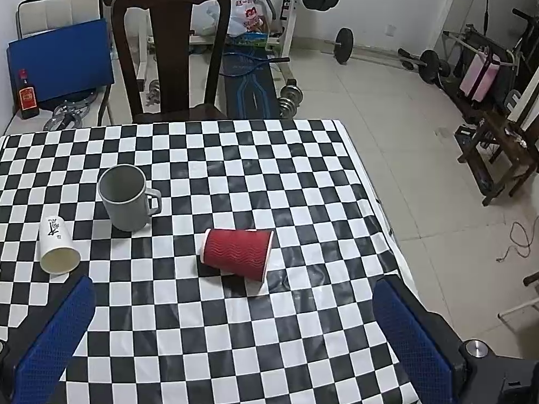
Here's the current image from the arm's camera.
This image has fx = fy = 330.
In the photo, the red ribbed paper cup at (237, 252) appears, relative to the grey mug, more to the right.
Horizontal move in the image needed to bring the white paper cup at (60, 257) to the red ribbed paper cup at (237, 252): right.
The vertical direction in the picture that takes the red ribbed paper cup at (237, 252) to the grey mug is up.
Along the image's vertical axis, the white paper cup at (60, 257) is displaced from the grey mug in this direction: down.
